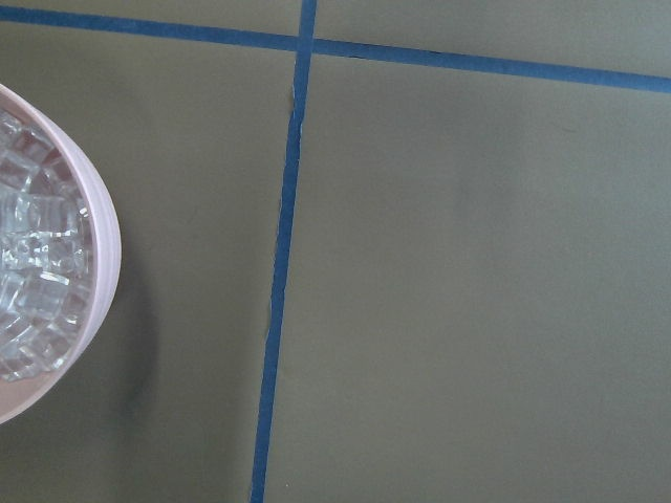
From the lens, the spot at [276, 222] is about 13.4 in away.
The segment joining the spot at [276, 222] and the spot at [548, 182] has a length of 7.6 in.
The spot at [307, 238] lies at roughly 13.4 in from the camera.
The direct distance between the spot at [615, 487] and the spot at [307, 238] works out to 11.4 in.
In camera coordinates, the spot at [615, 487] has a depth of 13.9 in.
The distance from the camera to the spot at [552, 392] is 13.7 in.
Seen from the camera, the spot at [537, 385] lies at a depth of 13.7 in.
